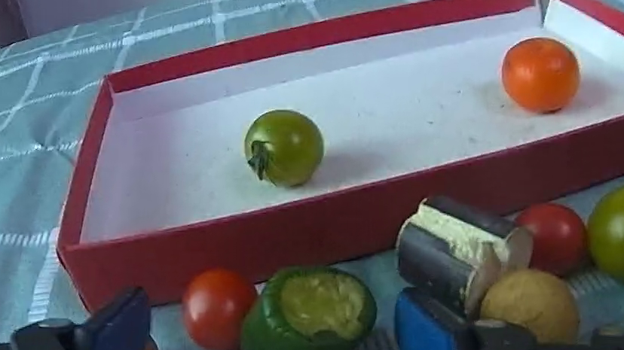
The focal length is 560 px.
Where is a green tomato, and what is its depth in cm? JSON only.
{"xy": [283, 144], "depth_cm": 24.2}
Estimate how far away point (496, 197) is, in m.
0.20
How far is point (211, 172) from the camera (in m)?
0.28
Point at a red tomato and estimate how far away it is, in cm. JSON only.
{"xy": [216, 303], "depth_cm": 17.3}
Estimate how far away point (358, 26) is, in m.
0.36
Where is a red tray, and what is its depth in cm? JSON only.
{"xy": [405, 96], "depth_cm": 31.4}
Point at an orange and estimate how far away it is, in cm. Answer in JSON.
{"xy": [539, 72], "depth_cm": 26.2}
